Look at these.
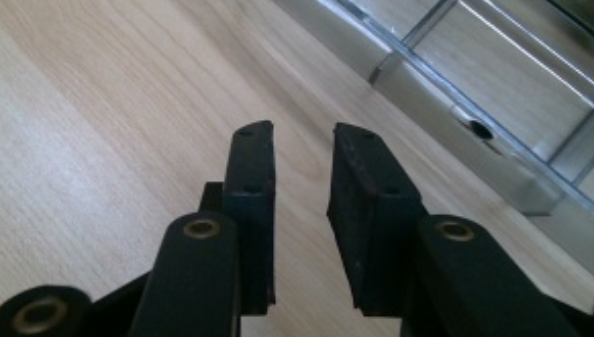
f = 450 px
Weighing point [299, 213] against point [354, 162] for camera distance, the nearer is point [354, 162].
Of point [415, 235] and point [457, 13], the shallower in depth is point [415, 235].
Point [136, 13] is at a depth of 15 cm.
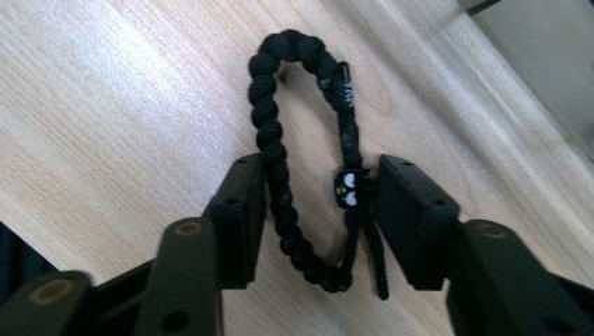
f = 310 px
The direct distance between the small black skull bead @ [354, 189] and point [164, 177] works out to 7 cm.
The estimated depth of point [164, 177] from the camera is 11 cm.
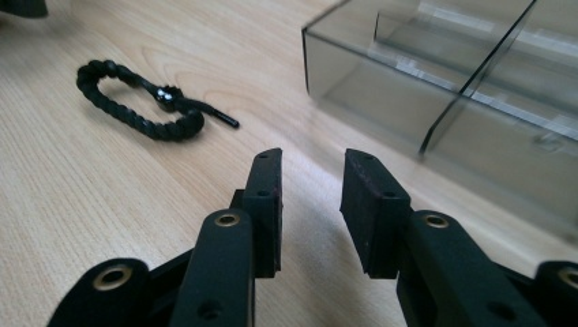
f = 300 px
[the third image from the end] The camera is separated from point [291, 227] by 15 cm.
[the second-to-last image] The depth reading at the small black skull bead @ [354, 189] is 9 cm.
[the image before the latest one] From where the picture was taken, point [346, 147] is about 10 cm away.
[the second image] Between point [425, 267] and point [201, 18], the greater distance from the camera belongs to point [201, 18].
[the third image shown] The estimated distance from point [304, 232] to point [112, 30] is 22 cm.
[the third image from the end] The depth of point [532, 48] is 15 cm.
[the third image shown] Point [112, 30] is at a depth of 23 cm.
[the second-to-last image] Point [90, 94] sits 10 cm from the camera.
